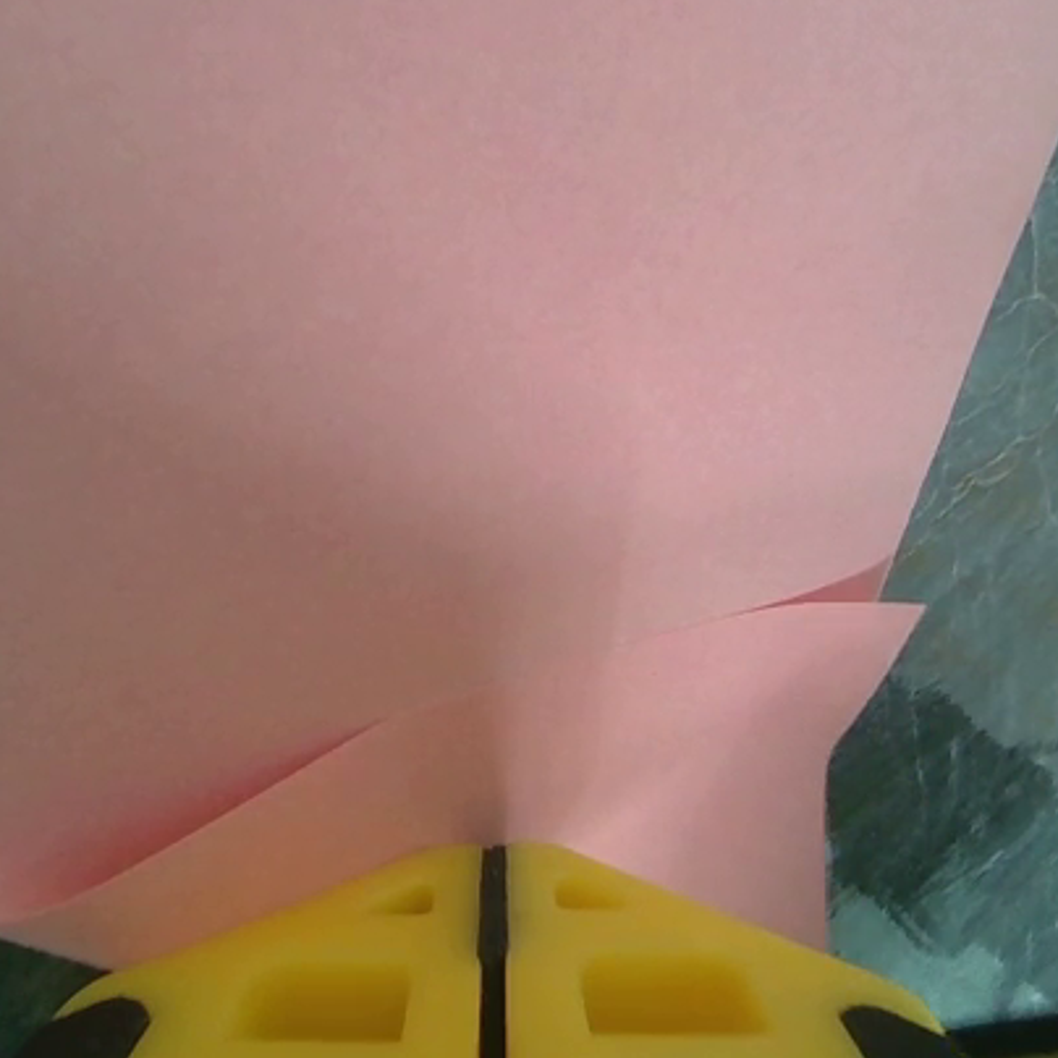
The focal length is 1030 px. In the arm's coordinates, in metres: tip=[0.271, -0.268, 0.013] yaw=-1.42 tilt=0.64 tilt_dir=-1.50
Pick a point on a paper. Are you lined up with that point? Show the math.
Paper: at (323, 310)
Where the gripper would land if it went straight down: (479, 880)
Gap right in the picture ≈ -0.011 m
Gap up in the picture ≈ 0.056 m
Picture right, in the arm's axes = (cos(yaw), sin(yaw)) = (cos(-1.42), sin(-1.42)) = (0.150, -0.989)
Picture up, in the arm's axes = (-sin(yaw), cos(yaw)) = (0.989, 0.150)
Move = gap right × picture right + gap up × picture up = -0.011 × (0.150, -0.989) + 0.056 × (0.989, 0.150) = (0.054, 0.019) m
Target = tip + move = (0.271, -0.268) + (0.054, 0.019) = (0.325, -0.249) m
Distance to move = √(0.054² + 0.019²) = 0.057 m
Lined up (within 0.02 m)? 0.057 ≥ 0.02, so no
